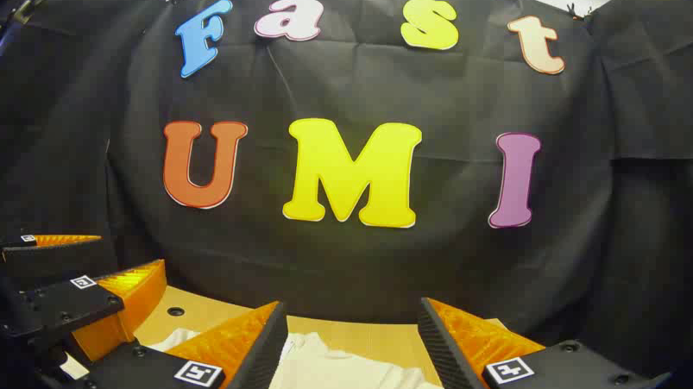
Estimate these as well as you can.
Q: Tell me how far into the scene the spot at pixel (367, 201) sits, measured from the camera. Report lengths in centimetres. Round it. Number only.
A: 79
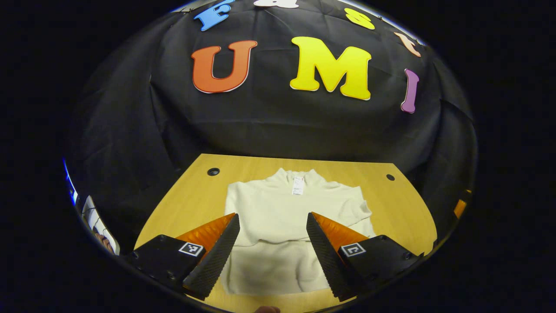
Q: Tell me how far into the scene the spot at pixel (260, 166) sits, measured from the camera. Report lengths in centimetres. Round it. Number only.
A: 58
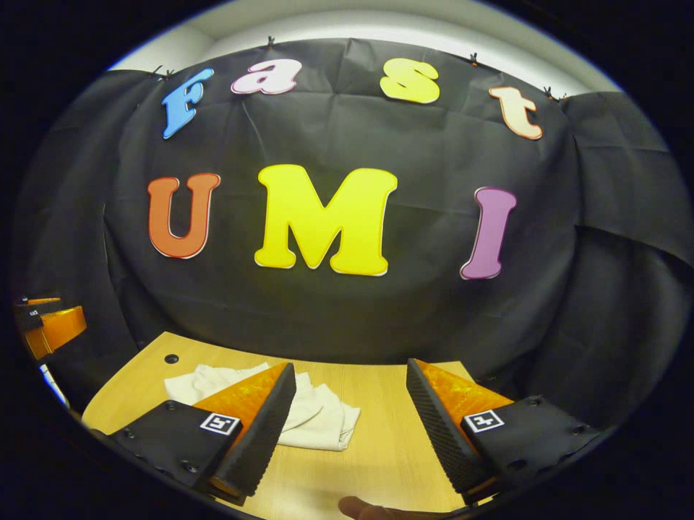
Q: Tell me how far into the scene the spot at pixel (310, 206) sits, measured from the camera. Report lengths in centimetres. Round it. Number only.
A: 62
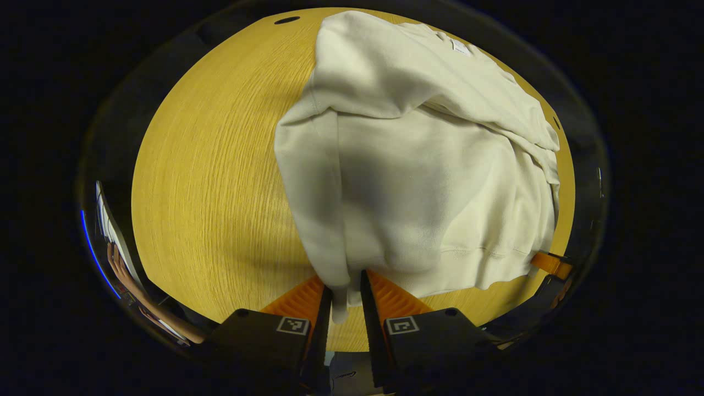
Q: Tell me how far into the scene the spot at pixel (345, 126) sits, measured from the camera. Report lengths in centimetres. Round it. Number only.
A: 12
